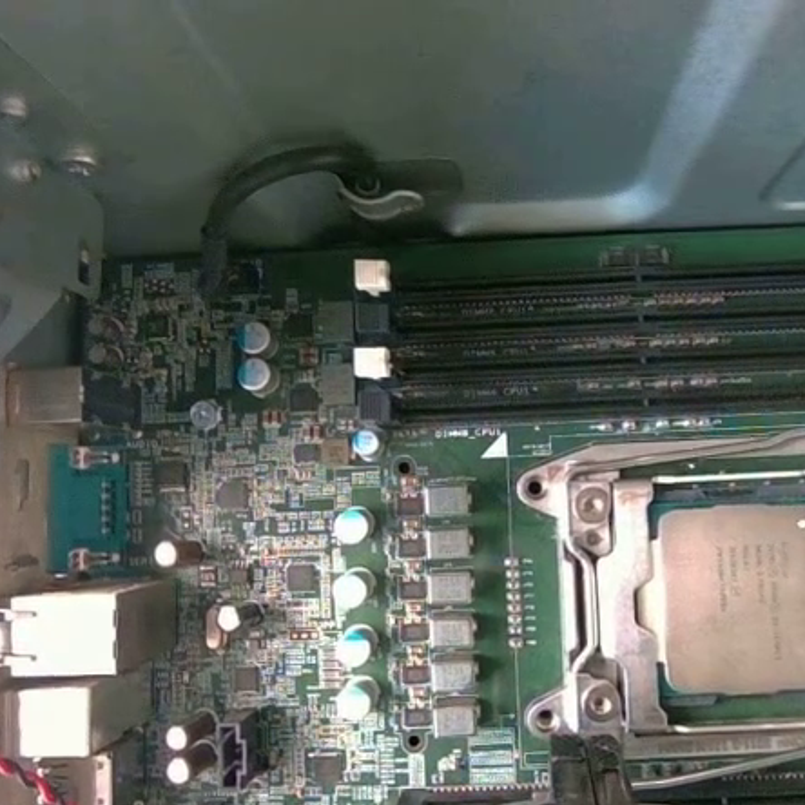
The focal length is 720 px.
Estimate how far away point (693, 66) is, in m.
0.119
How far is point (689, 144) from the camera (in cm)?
14.4
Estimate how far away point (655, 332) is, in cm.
17.8
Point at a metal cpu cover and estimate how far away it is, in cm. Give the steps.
Position in the image: (740, 590)
Edge pixels: (720, 438), (745, 753)
Apparent size = √((745 − 720)² + (753 − 438)²) = 316 px
Physical size ≈ 7.5 cm
Distance from the camera = focal length × physical size / apparent size = 720 × 7.5 / 316 = 17.1 cm
